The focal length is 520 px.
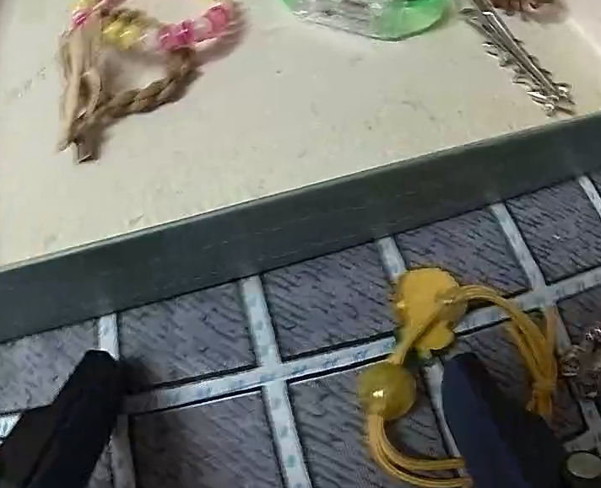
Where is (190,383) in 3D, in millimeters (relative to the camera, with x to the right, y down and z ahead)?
(-26, 34, 121)

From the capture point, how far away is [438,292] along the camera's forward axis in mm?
128

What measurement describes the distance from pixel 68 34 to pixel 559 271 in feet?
0.593

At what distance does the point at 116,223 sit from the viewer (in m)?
0.140

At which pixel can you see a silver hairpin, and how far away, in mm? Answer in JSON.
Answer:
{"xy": [521, 60], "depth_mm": 177}

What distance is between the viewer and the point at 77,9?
0.178 meters

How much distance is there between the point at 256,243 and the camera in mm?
122

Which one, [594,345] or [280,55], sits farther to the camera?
[280,55]

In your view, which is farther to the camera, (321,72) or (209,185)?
(321,72)

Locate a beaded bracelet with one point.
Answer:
(158, 9)

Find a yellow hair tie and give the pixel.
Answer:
(432, 321)

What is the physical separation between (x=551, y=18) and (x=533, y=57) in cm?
5.2

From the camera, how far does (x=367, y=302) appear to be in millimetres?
134

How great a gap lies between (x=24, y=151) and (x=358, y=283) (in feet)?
0.377

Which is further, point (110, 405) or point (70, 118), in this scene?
point (70, 118)

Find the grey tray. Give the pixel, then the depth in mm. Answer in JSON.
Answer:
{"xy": [276, 228], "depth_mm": 119}

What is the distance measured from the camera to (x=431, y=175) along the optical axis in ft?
0.401

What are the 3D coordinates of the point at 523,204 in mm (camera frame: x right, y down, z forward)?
(70, -12, 153)

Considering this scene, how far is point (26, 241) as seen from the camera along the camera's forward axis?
0.447 ft

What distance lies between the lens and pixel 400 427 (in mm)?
117
